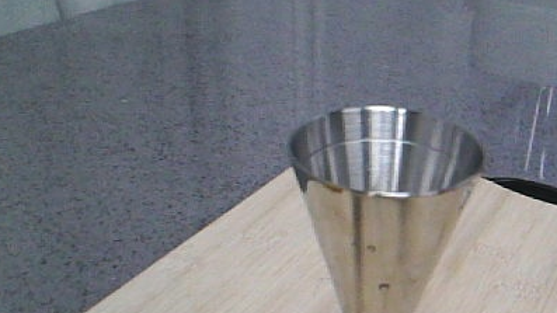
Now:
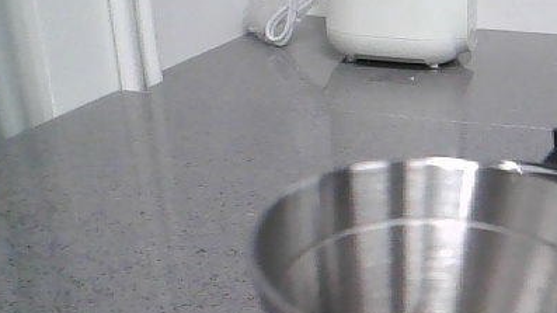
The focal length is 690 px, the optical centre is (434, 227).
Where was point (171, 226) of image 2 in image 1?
[318, 65]
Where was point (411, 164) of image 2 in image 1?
moved
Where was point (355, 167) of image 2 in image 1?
moved
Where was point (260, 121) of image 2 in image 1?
out of view
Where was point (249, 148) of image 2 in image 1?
[393, 17]
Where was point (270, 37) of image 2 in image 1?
out of view
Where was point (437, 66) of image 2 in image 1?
out of view
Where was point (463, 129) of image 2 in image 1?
out of view
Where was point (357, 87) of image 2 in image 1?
out of view
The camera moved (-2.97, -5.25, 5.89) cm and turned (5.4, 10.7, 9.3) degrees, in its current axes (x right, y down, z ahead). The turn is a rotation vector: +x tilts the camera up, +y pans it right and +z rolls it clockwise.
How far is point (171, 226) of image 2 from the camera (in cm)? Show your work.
Same point in image 1: (318, 65)
Lens distortion: small
Without the rotation = (318, 65) rotated by (-5.4, -10.7, -9.3) degrees = (162, 158)
Parallax in y = 158 − 226 = -68 px
Pixels from centre = 158 − 227 = -69 px
Depth = (focal length × move down − pixels from centre × move ahead) ÷ parallax = (690 × (-5.25) − (-69) × 5.89) ÷ (-68) = (-3622.5 − (-406.41)) ÷ (-68) = -3216.09 ÷ (-68) = 47.3 cm
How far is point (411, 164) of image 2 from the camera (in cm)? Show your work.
Same point in image 1: it moved, so can't triangulate
Depth by eye ≈ 10.2 cm
